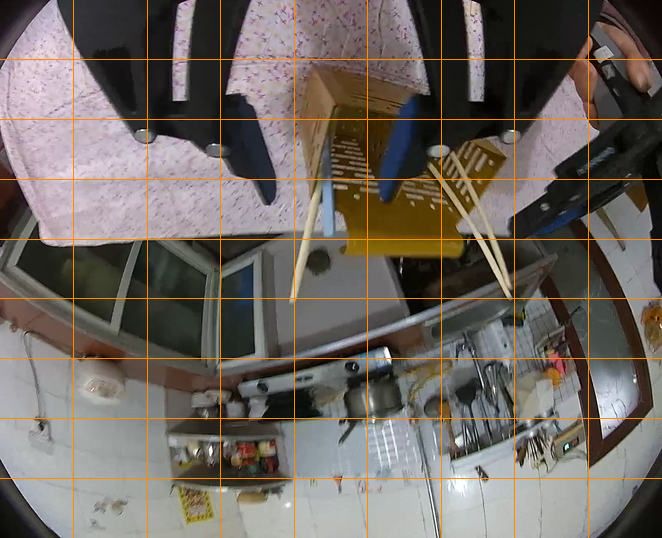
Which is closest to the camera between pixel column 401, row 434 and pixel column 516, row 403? Pretty sure it's pixel column 516, row 403.
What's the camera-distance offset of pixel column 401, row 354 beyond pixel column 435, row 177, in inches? By about 35.4 in.
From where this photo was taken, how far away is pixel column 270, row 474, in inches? 45.8 in from the camera.
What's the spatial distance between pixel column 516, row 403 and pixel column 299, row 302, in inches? ~46.3 in
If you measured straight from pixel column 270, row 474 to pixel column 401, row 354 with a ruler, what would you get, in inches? That's roughly 44.2 in.
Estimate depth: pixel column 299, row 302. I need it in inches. It's roughly 44.7 in from the lens.
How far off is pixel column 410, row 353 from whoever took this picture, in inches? About 46.7 in from the camera.
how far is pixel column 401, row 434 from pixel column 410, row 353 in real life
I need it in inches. Approximately 17.9 in.
